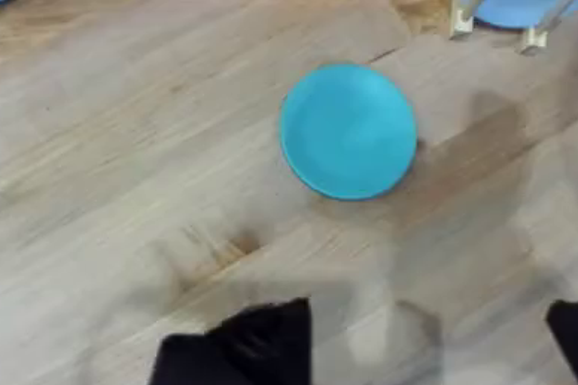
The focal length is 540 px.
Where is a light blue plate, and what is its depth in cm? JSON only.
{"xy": [349, 124], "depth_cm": 45.3}
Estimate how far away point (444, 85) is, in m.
0.474
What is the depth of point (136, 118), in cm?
43.5
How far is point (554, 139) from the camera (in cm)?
48.2
